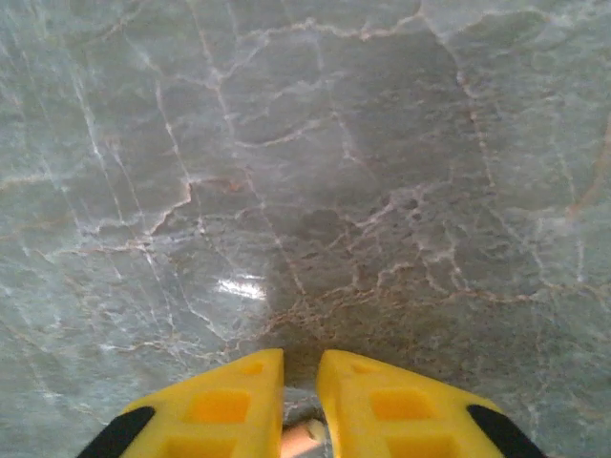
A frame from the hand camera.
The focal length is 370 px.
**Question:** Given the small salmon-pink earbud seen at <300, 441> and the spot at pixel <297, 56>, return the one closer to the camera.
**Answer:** It's the spot at pixel <297, 56>.

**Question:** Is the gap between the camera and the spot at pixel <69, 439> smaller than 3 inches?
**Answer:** no

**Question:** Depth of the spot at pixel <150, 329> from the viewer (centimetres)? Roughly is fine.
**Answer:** 10 centimetres, roughly.

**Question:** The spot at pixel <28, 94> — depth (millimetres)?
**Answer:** Estimated at 89 millimetres.

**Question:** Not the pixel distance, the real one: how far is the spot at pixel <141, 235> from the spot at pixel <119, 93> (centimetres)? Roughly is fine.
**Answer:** The distance is about 3 centimetres.

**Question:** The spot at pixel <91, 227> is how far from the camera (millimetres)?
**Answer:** Around 97 millimetres.

